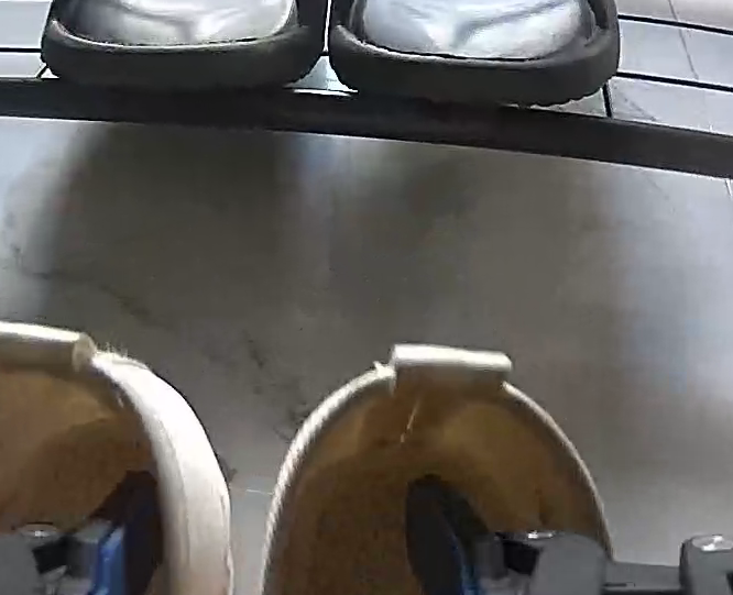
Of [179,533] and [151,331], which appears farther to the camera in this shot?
[151,331]

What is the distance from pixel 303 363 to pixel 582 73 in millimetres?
139

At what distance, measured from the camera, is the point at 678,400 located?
26.6 centimetres

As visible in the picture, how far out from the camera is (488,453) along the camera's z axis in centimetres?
12.1

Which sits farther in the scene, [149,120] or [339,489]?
[149,120]

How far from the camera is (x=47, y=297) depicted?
28.5 centimetres

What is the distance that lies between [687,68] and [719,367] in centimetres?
20.0

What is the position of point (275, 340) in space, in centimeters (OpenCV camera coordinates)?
(-3.0, 1.4, 27.7)

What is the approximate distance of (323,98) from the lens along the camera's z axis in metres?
0.279

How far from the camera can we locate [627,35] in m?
0.422

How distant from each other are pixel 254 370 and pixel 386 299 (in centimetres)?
5.4

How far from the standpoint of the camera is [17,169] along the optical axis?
0.332 metres

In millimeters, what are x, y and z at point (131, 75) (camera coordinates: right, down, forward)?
(-80, -77, 269)

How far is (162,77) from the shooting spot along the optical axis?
10.53 inches

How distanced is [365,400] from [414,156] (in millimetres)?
238

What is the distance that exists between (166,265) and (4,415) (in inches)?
6.98

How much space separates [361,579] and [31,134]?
297mm

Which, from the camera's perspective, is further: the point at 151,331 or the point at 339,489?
the point at 151,331

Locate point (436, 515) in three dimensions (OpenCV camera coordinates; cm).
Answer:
(1.0, 3.0, 11.2)

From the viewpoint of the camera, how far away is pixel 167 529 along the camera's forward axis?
0.114 m

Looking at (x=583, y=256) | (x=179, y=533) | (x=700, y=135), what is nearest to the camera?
(x=179, y=533)

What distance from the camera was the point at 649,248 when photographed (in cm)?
31.3

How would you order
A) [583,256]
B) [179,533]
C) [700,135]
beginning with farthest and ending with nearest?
[583,256] > [700,135] > [179,533]
